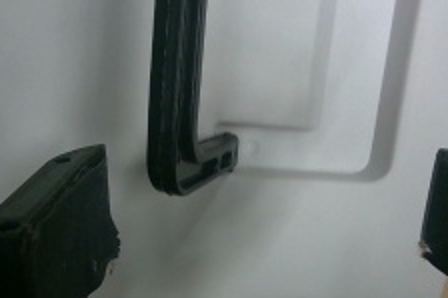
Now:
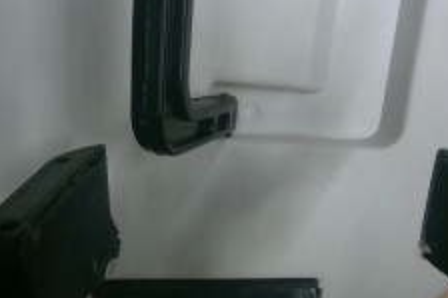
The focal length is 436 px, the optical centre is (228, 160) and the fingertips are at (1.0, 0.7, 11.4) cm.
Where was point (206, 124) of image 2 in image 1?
[211, 163]
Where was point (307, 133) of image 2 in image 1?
[303, 167]
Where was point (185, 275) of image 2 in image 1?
out of view
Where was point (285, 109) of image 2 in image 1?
[282, 146]
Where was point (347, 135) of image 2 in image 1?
[340, 168]
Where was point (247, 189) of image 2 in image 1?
[246, 220]
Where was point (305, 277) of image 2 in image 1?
out of view
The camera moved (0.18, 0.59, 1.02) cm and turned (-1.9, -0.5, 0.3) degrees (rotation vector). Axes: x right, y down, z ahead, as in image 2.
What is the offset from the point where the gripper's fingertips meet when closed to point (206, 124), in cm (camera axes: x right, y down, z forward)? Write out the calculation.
Match in image 1: (211, 163)
Lens distortion: small
Without the rotation = (211, 163) rotated by (1.9, 0.5, -0.3) degrees = (215, 149)
Parallax in y = 149 - 124 = 25 px
Pixels from centre = 149 - 160 = -11 px
Depth = (focal length × move down - pixels from centre × move ahead) / parallax = (436 × 0.59 - (-11) × 1.02) / 25 = (257.24 - (-11.22)) / 25 = 268.46 / 25 = 10.7 cm
Right of the camera = (x - centre x) × depth / focal length = (206 - 228) × 10.7 / 436 = -0.5 cm
Down from the camera = (y - centre y) × depth / focal length = (124 - 160) × 10.7 / 436 = -0.9 cm
From the fingertips = (right, down, depth) - fingertips = (-0.5, -0.9, 10.7) - (1.0, 0.7, 11.4) = (-1.5, -1.6, -0.7) cm
Is that point where the fingertips would close? maybe
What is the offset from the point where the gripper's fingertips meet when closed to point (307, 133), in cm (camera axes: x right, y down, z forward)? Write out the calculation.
Match in image 1: (303, 167)
Lens distortion: small
Without the rotation = (303, 167) rotated by (1.9, 0.5, -0.3) degrees = (307, 152)
Parallax in y = 152 - 133 = 19 px
Pixels from centre = 152 - 160 = -8 px
Depth = (focal length × move down - pixels from centre × move ahead) / parallax = (436 × 0.59 - (-8) × 1.02) / 19 = (257.24 - (-8.16)) / 19 = 265.4 / 19 = 14.0 cm
Right of the camera = (x - centre x) × depth / focal length = (307 - 228) × 14.0 / 436 = 2.5 cm
Down from the camera = (y - centre y) × depth / focal length = (133 - 160) × 14.0 / 436 = -0.9 cm
From the fingertips = (right, down, depth) - fingertips = (2.5, -0.9, 14.0) - (1.0, 0.7, 11.4) = (1.5, -1.6, 2.6) cm
Is that point where the fingertips would close? no
